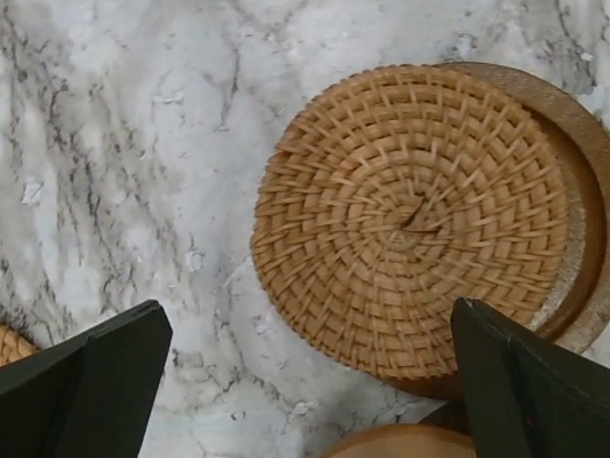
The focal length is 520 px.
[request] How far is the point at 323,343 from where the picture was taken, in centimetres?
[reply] 17.0
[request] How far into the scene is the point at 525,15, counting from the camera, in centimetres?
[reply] 16.6
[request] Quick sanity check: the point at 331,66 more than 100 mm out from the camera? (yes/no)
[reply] yes
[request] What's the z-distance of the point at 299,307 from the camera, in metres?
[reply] 0.170
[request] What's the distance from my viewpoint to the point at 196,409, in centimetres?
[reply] 19.9
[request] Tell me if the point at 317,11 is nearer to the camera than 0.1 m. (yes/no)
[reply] no
